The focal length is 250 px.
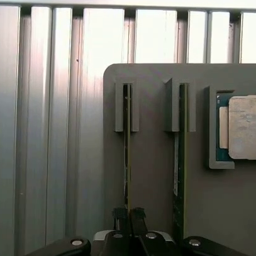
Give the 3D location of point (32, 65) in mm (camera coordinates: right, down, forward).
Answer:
(-73, -48, 186)

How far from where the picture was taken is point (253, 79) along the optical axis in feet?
0.609

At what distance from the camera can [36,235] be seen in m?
0.185

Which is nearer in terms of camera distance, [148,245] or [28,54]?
[148,245]

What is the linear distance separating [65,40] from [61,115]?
0.188 ft

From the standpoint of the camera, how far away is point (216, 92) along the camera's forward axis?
0.174 meters

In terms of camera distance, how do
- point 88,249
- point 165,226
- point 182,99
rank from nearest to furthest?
point 88,249, point 182,99, point 165,226

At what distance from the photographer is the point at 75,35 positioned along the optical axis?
0.192 metres

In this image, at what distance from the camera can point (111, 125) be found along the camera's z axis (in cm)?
18.2

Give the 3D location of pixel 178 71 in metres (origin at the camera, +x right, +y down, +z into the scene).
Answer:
(0.036, -0.041, 0.184)

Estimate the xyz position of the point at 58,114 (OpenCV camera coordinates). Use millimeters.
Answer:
(-53, -11, 187)

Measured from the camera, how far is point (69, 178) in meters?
0.187

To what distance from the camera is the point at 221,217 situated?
0.184 metres

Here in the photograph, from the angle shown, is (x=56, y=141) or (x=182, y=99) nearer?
(x=182, y=99)

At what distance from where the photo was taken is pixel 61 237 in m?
0.186

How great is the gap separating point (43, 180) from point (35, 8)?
5.18 inches

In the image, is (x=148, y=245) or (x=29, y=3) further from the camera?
(x=29, y=3)

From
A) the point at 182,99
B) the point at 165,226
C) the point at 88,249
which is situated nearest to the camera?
the point at 88,249

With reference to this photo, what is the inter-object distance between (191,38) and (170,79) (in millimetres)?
38

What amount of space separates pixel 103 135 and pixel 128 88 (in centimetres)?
4.3

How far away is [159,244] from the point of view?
0.096 m

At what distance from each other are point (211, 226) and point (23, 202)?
14.3cm

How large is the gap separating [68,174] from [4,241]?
0.072 m
